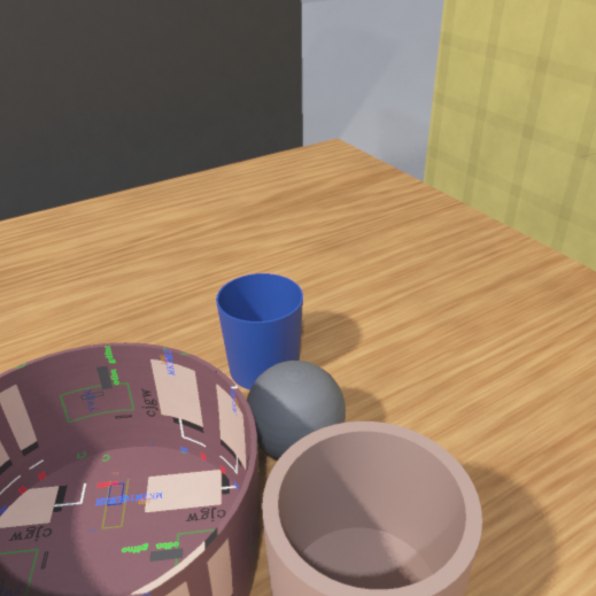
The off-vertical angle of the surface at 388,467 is 1 degree.
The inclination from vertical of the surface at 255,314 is 4 degrees.
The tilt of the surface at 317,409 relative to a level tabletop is 49 degrees.
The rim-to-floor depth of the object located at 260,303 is 3.8 cm.
